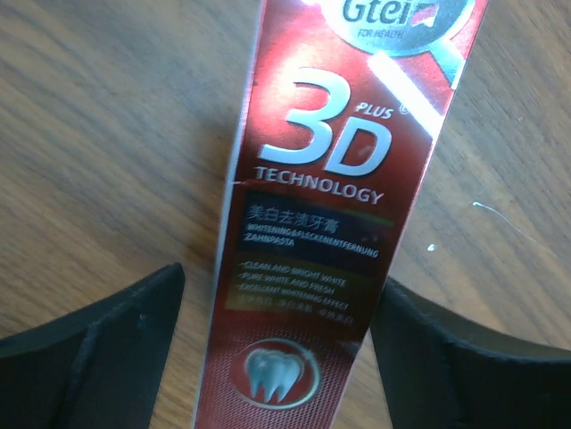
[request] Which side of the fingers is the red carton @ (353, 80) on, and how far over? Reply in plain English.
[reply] My estimate is 2.6 cm right.
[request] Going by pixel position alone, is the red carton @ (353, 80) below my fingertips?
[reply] No.
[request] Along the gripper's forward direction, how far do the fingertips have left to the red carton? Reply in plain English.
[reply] 1.3 cm or so.
